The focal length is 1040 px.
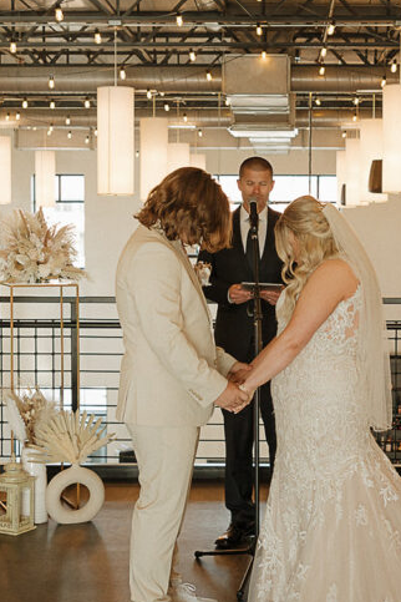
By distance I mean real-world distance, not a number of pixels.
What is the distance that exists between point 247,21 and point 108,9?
1.81m

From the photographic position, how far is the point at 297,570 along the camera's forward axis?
161 inches

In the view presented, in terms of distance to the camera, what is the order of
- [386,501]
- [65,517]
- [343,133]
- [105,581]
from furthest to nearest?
[343,133] → [65,517] → [105,581] → [386,501]

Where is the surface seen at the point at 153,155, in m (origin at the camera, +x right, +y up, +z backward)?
(-0.58, 1.81, -12.87)

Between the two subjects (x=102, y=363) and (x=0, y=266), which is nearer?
(x=0, y=266)

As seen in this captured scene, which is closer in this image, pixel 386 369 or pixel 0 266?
pixel 386 369

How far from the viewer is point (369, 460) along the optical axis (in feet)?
13.4

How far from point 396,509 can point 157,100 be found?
48.1ft

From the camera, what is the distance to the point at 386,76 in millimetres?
14056

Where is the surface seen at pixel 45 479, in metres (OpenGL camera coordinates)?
(-0.91, -1.05, -6.24)

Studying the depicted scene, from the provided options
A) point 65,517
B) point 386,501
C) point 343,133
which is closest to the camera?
point 386,501

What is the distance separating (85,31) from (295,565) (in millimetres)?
11653

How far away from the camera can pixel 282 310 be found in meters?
4.33

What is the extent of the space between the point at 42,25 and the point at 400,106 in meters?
5.50

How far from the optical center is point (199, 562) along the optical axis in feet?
17.3

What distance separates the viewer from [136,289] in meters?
3.98

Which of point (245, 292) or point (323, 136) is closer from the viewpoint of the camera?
point (245, 292)

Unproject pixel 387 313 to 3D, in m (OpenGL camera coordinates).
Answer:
(3.86, -0.25, -21.29)

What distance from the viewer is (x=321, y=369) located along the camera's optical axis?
4104 mm

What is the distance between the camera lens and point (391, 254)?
22.8 m

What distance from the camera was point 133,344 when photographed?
406 cm

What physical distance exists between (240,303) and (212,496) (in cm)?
178

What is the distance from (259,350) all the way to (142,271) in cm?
81
